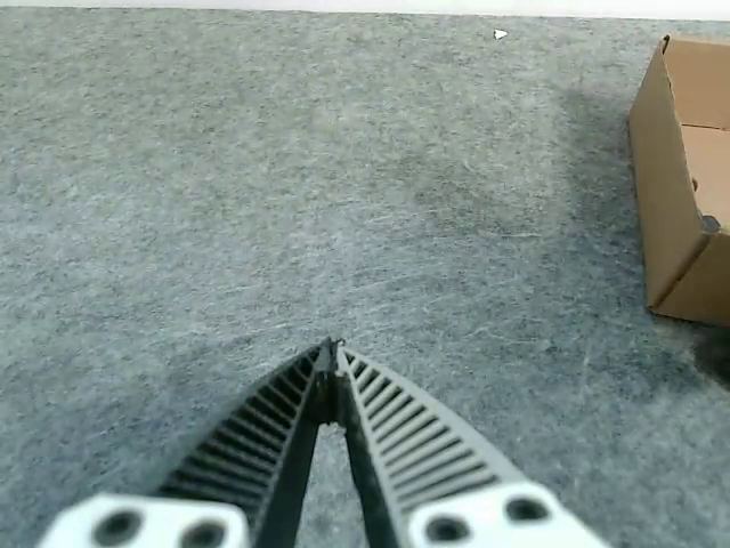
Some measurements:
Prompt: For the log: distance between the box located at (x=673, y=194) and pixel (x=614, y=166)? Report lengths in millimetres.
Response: ~72 mm

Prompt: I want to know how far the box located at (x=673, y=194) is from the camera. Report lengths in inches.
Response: About 8.7 in.

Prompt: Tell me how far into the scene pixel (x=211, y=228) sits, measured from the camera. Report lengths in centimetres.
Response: I'd say 26.2 cm.

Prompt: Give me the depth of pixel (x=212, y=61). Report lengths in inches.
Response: Pixel (x=212, y=61) sits about 14.4 in away.

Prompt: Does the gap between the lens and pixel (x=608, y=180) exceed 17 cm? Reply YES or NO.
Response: YES

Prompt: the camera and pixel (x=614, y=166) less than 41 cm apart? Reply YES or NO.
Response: YES

